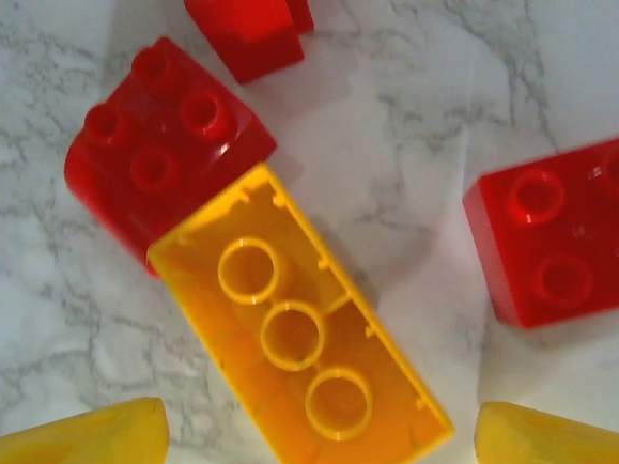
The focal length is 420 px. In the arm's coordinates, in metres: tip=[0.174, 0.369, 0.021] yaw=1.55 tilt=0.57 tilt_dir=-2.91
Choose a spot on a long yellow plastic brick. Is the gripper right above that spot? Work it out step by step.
Long yellow plastic brick: pixel (344, 412)
Going straight down, the gripper lands at: (322, 422)
Error right in the picture ≈ 0.007 m
Error up in the picture ≈ 0.005 m
Picture right, in the arm's axes = (cos(yaw), sin(yaw)) = (cos(1.55), sin(1.55)) = (0.021, 1.000)
Picture up, in the arm's axes = (-sin(yaw), cos(yaw)) = (-1.000, 0.021)
Move = error right · picture right + error up · picture up = 0.007 · (0.021, 1.000) + 0.005 · (-1.000, 0.021) = (-0.005, 0.007) m
New position = tip + move = (0.174, 0.369) + (-0.005, 0.007) = (0.169, 0.376) m
Length of the move = √((-0.005)² + 0.007²) = 0.009 m
Lined up (within 0.02 m)? 0.009 < 0.02, so yes
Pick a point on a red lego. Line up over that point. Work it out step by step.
Red lego: pixel (566, 225)
Going straight down, the gripper lands at: (322, 422)
Error right in the picture ≈ 0.048 m
Error up in the picture ≈ 0.040 m
Picture right, in the arm's axes = (cos(yaw), sin(yaw)) = (cos(1.55), sin(1.55)) = (0.021, 1.000)
Picture up, in the arm's axes = (-sin(yaw), cos(yaw)) = (-1.000, 0.021)
Move = error right · picture right + error up · picture up = 0.048 · (0.021, 1.000) + 0.040 · (-1.000, 0.021) = (-0.039, 0.049) m
New position = tip + move = (0.174, 0.369) + (-0.039, 0.049) = (0.135, 0.418) m
Length of the move = √((-0.039)² + 0.049²) = 0.063 m
Lined up before moving (within 0.02 m)? 0.063 ≥ 0.02, so no
